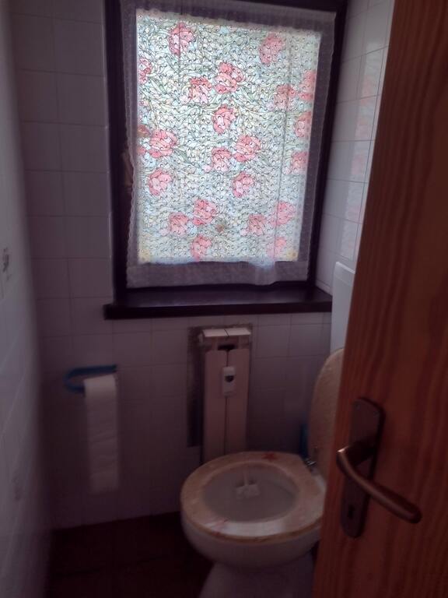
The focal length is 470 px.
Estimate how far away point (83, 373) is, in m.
1.538
